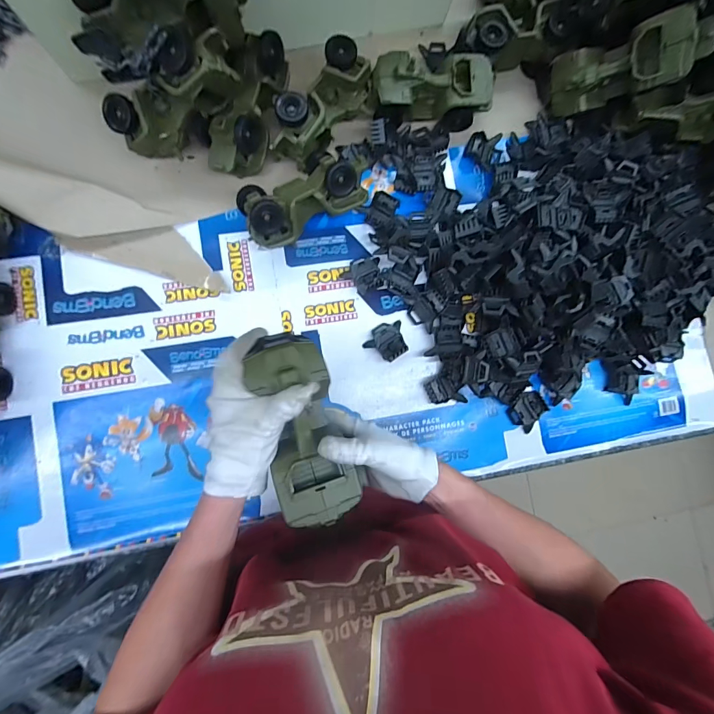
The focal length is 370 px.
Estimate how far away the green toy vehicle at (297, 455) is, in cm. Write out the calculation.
Edges: (278, 334), (331, 523)
Physical size ≈ 19.7 cm
Size in pixels = √((331 - 278)² + (523 - 334)²) = 196 px
Depth = focal length × physical size / size in pixels = 370 × 19.7 / 196 = 37.2 cm
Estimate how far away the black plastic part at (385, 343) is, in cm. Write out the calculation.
Edges: (362, 347), (408, 347)
Physical size ≈ 6.9 cm
Size in pixels = 408 - 362 = 46 px
Depth = focal length × physical size / size in pixels = 370 × 6.9 / 46 = 55.5 cm
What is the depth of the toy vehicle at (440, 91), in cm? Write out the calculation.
Edges: (372, 88), (493, 91)
Physical size ≈ 18.6 cm
Size in pixels = √((493 - 372)² + (91 - 88)²) = 121 px
Depth = focal length × physical size / size in pixels = 370 × 18.6 / 121 = 56.9 cm
